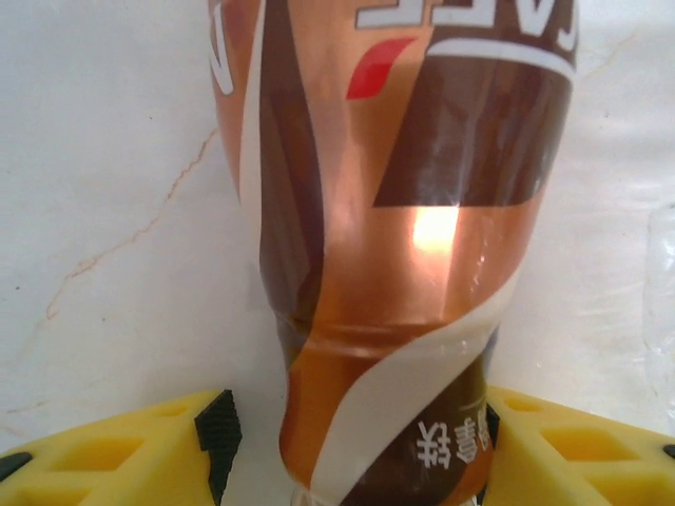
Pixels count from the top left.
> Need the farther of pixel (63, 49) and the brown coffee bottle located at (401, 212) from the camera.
pixel (63, 49)
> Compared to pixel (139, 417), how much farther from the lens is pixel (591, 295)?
approx. 2.6cm
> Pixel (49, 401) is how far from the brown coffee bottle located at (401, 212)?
approx. 9.0cm
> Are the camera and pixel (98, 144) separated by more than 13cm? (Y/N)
N
